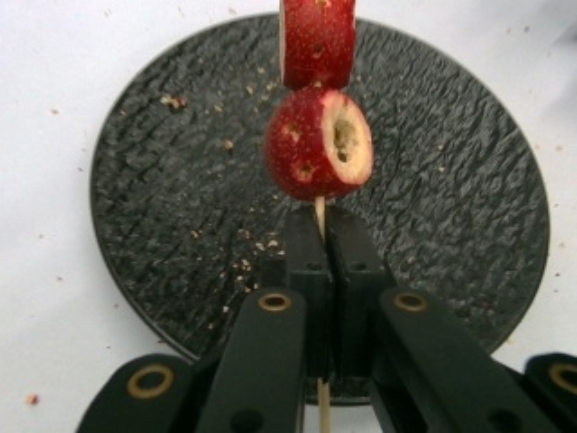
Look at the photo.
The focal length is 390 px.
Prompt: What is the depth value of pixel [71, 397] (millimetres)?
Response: I'd say 147 millimetres.

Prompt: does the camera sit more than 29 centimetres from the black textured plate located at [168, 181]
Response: no

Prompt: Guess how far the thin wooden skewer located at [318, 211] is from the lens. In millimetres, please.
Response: Estimated at 90 millimetres.

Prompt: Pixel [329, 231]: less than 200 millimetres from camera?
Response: yes

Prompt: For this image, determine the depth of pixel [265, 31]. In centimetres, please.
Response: Around 22.4 centimetres.

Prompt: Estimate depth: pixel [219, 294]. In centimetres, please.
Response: Its depth is about 15.5 centimetres.

